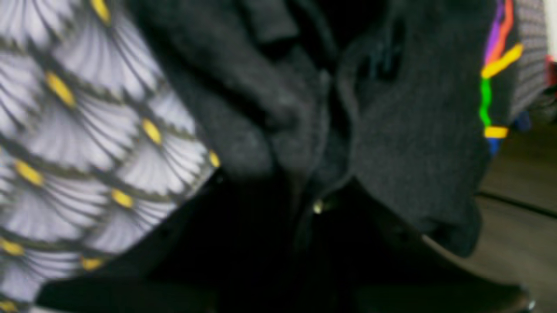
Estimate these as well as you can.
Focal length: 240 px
Can you tell how far the point at (50,13) is from the camera, in inches?
2.6 inches
What distance separates the point at (71,154) from the camera, in inches?
3.1 inches
Measure the point at (71,154) to the point at (32,268), straight line. Answer in inches.
1.7 inches
What is the depth value of the point at (33,185), in inches?
3.0 inches
What is the Euclidean distance between the point at (42,69) and the point at (33,185), in inches?
1.5 inches
Tell me how far into the scene the point at (42,69) sits, measured from the camera. Answer in inches.
2.7 inches
What distance is the point at (32,268) from the camera at, in inches?
3.2 inches
